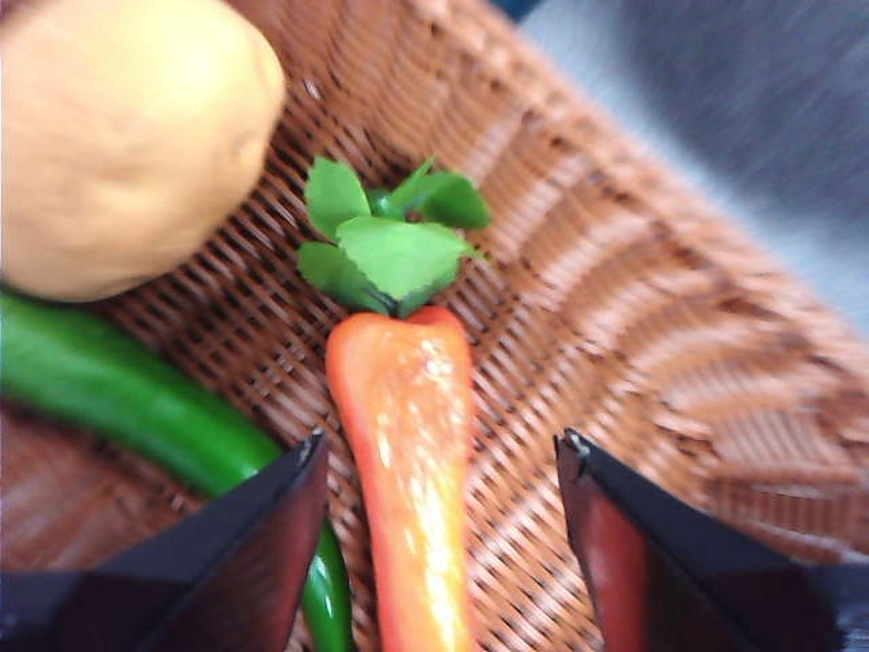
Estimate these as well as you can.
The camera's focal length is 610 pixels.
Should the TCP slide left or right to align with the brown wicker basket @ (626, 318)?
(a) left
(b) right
b

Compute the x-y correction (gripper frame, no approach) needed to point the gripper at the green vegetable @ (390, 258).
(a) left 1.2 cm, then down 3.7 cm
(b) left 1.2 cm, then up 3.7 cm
b

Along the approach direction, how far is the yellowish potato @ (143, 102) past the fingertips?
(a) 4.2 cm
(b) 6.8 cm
a

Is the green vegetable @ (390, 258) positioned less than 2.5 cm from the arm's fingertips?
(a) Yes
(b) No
b

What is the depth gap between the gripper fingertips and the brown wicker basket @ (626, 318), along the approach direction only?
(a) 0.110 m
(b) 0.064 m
b

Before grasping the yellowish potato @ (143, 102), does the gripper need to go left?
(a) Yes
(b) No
a

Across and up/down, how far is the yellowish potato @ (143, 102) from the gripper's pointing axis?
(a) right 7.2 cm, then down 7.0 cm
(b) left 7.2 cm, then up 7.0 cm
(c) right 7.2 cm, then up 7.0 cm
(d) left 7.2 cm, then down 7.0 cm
b

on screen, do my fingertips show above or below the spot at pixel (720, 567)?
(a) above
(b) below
a

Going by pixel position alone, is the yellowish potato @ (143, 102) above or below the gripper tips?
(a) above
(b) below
a

